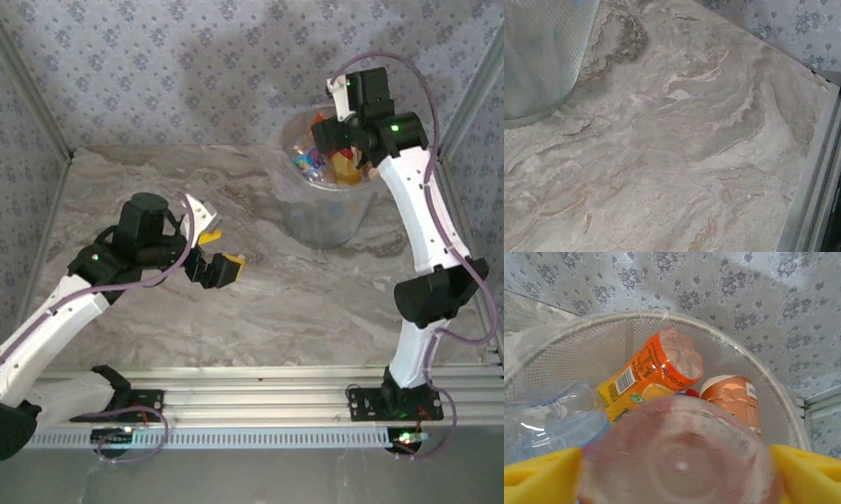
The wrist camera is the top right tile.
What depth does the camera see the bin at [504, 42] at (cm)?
Around 32.9 centimeters

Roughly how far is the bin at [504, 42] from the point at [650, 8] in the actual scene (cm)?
Around 35.2 centimeters

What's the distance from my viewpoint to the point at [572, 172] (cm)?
Around 40.7 centimeters

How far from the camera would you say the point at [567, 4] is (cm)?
Around 34.8 centimeters

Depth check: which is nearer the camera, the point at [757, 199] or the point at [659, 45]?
The point at [757, 199]

